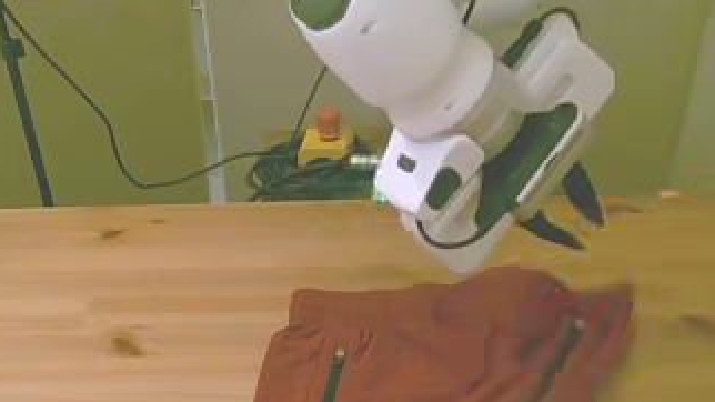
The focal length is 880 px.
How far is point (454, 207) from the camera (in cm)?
64.5
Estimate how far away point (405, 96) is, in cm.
58.0
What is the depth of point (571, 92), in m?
0.662
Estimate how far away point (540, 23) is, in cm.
64.0
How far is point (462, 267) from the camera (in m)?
0.683
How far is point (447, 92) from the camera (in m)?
0.586
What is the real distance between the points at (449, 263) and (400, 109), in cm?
13.6
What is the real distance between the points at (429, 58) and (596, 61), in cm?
17.0
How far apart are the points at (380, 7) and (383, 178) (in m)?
0.158
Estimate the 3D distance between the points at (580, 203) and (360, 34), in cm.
27.7
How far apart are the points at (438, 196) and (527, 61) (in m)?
0.125
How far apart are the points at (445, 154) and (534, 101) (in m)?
0.091
